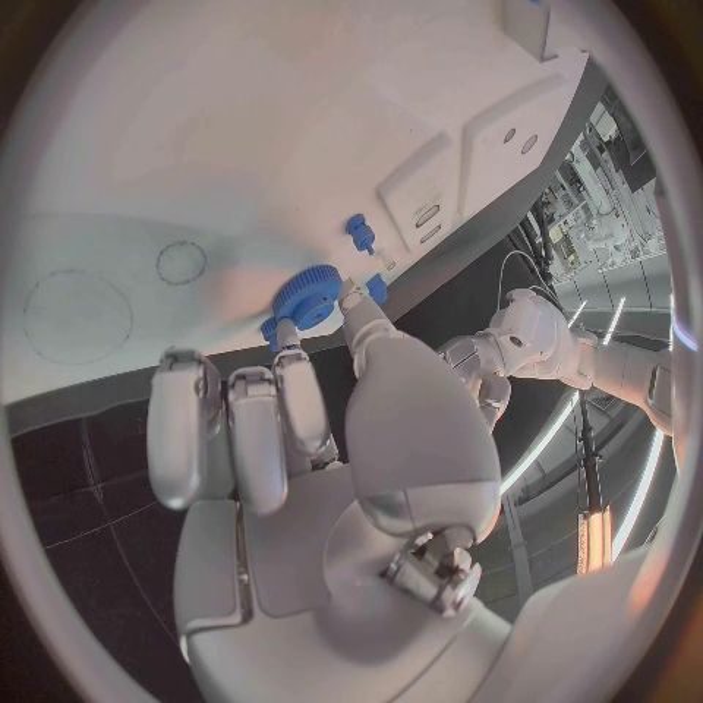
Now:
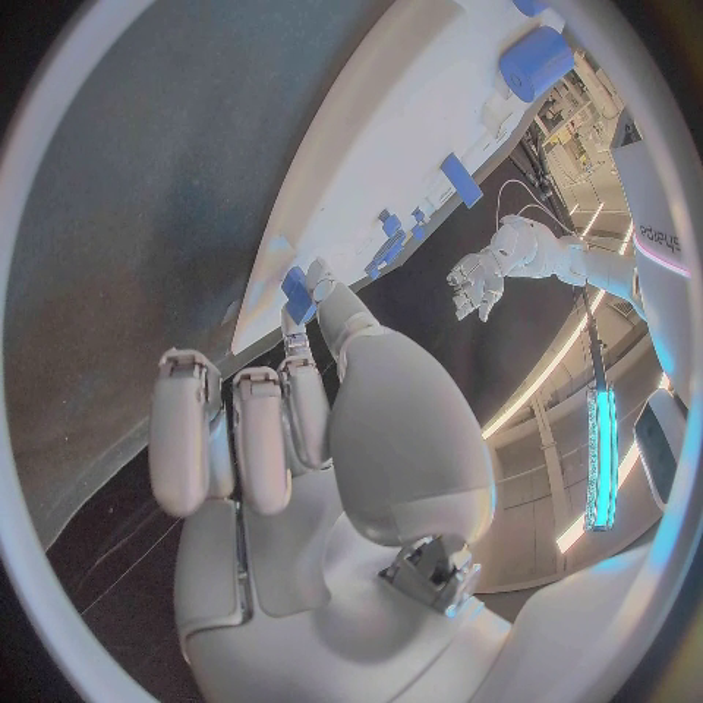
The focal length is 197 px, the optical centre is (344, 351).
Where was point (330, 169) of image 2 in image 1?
moved
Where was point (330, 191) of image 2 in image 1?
moved
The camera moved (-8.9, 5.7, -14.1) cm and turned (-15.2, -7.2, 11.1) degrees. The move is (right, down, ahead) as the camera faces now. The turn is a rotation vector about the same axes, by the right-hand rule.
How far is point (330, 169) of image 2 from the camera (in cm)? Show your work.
Match in image 1: it moved, so can't triangulate
Depth ≈ 6.5 cm
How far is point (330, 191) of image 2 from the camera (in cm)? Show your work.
Match in image 1: it moved, so can't triangulate
Depth ≈ 7.2 cm
